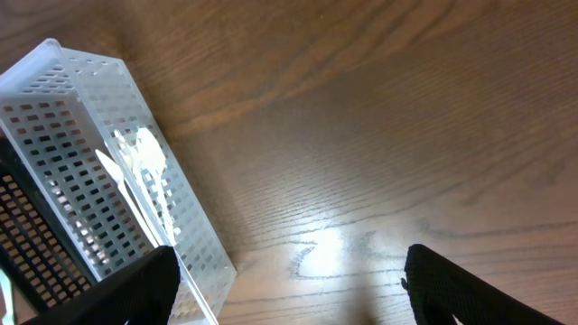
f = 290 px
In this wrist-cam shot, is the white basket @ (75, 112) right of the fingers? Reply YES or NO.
NO.

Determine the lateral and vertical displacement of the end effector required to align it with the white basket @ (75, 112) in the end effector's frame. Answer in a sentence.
The alignment correction needed for the white basket @ (75, 112) in the tool frame is 28.0 centimetres to the left and 2.9 centimetres down.

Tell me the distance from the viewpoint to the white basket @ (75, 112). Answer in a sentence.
The white basket @ (75, 112) has a depth from the camera of 38.3 centimetres.

